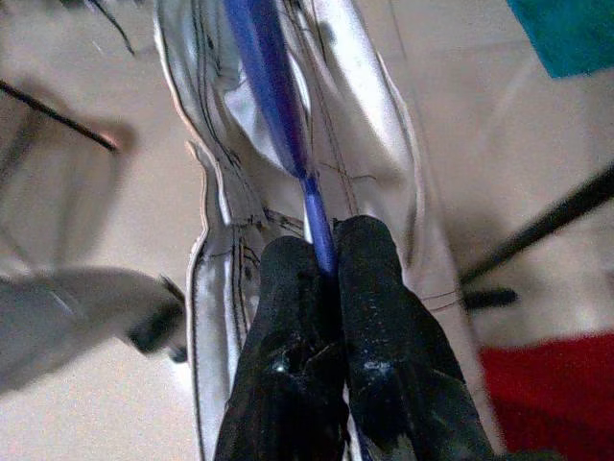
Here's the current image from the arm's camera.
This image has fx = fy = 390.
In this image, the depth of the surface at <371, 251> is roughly 7.9 centimetres.
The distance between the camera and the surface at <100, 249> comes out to 93.6 centimetres.
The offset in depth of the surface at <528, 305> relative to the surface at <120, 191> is -16.2 centimetres.
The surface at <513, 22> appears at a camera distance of 110.3 centimetres.
